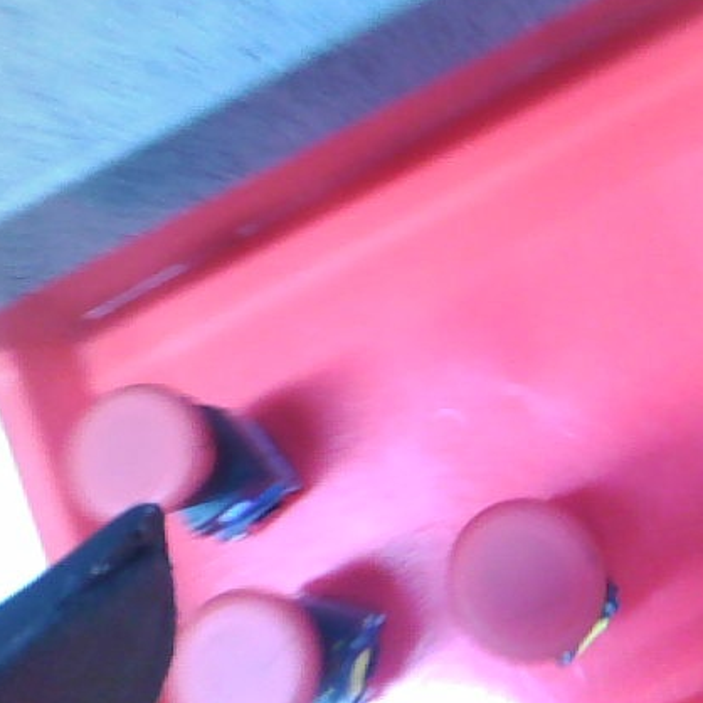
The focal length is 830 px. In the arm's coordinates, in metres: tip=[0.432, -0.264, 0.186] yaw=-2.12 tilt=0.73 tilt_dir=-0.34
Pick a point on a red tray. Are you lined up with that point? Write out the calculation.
Red tray: pixel (680, 278)
Where the gripper would land if it went straight down: (528, 592)
Error right in the image: about 0.050 m
Error up in the image: about 0.107 m
Image right, in the arm's axes = (cos(yaw), sin(yaw)) = (cos(-2.12), sin(-2.12)) = (-0.522, -0.853)
Image up, in the arm's axes = (-sin(yaw), cos(yaw)) = (0.853, -0.522)
Move = error right * image right + error up * image up = 0.050 * (-0.522, -0.853) + 0.107 * (0.853, -0.522) = (0.065, -0.099) m
New position = tip + move = (0.432, -0.264) + (0.065, -0.099) = (0.497, -0.363) m
Distance to move = sqrt(0.065^2 + (-0.099)^2) = 0.118 m
Lined up (within 0.02 m)? 0.118 >= 0.02, so no
